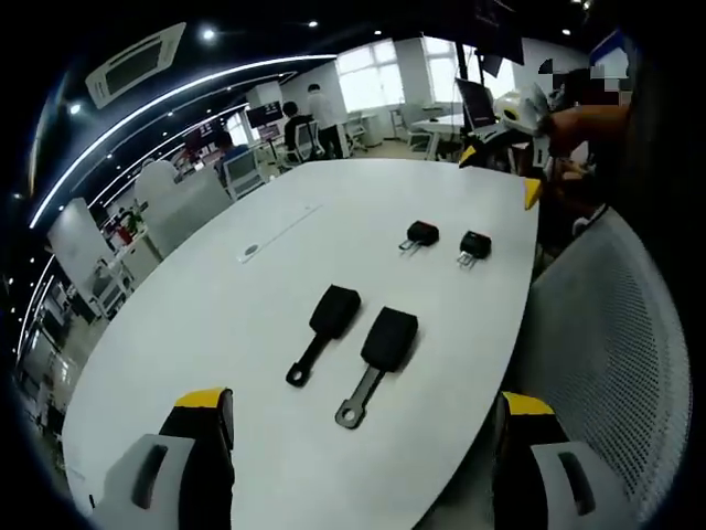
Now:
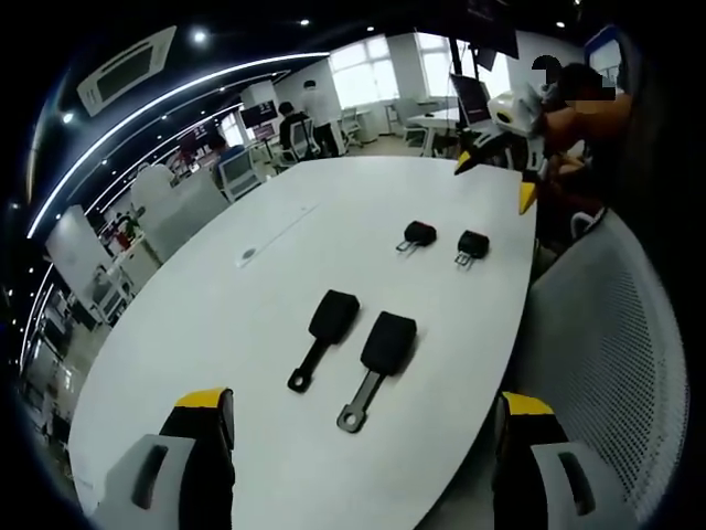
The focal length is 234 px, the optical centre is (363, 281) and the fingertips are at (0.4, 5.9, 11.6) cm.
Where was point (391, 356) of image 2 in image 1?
[391, 352]
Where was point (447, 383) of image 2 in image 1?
[447, 380]
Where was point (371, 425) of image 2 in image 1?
[369, 421]
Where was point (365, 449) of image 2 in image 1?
[363, 447]
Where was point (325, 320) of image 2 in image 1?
[326, 315]
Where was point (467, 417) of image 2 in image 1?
[466, 417]
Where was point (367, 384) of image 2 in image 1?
[367, 380]
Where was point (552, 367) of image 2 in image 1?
[553, 363]
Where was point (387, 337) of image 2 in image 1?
[388, 333]
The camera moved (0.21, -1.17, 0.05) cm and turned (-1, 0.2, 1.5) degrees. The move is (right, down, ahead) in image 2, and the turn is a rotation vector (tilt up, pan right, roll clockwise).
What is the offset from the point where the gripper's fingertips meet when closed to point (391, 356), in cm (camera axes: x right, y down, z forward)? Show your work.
In image 1: (391, 352)
Lens distortion: too large to triangulate
Depth by eye ≈ 25.6 cm
Right of the camera ≈ 3.2 cm
Down from the camera ≈ 8.6 cm
Offset = (right, down, depth) - fingertips = (3.2, 8.6, 25.6) - (0.4, 5.9, 11.6) = (2.8, 2.7, 14.0) cm
Would the fingertips close on that exact spot? no
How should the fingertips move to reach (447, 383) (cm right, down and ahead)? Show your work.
In image 1: (447, 380)
Lens distortion: too large to triangulate
Depth by eye ≈ 24.1 cm
Right of the camera ≈ 9.8 cm
Down from the camera ≈ 11.9 cm
Offset = (right, down, depth) - fingertips = (9.8, 11.9, 24.1) - (0.4, 5.9, 11.6) = (9.4, 6.0, 12.5) cm
Would the fingertips close on that exact spot? no
